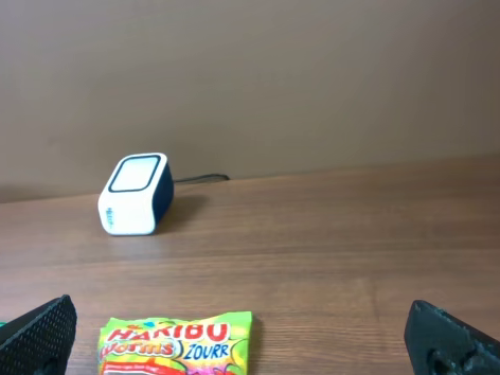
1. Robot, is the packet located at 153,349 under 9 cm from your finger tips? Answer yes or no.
no
